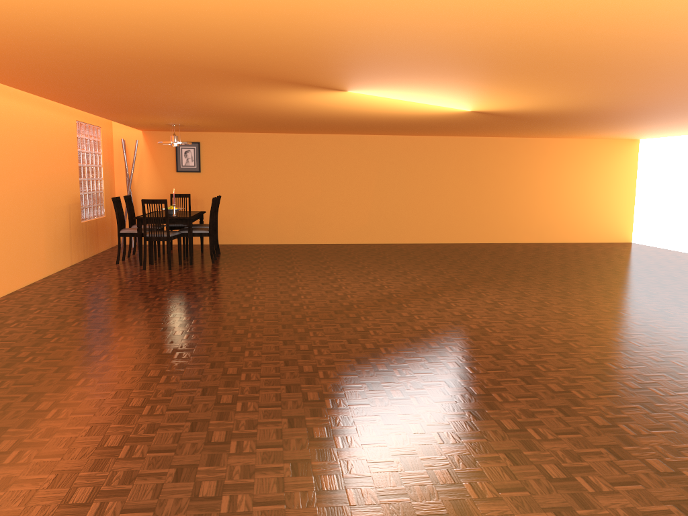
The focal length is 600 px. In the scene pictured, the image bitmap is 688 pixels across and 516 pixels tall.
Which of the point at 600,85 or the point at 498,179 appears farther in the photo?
the point at 498,179

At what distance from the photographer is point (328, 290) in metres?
5.64

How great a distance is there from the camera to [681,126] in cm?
732

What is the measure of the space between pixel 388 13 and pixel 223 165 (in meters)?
7.09

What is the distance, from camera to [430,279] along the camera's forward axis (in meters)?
6.28

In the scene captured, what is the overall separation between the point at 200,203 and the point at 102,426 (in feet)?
22.6

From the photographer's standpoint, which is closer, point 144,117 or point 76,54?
point 76,54

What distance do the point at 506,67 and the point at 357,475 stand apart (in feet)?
8.13

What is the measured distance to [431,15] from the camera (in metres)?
2.37

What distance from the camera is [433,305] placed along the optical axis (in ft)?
16.5

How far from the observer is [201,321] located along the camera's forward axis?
441cm

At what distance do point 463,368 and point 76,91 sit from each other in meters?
3.63

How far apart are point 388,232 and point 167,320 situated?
5.60 metres

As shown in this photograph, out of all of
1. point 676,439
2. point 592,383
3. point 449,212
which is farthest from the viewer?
point 449,212

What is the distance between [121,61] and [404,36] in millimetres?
1687

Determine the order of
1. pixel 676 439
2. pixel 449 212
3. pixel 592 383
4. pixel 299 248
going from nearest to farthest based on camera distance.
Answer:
pixel 676 439, pixel 592 383, pixel 299 248, pixel 449 212

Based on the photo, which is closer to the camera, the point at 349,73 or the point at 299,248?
the point at 349,73

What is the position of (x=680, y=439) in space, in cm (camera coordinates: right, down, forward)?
(141, 76, 250)

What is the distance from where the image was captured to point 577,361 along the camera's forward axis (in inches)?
140

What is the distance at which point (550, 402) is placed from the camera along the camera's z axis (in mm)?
2885

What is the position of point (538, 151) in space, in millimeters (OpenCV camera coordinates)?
(3162, -1731, 9687)

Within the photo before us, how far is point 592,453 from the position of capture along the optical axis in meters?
2.36

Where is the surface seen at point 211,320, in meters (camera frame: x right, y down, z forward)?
(-0.99, 0.47, 4.46)
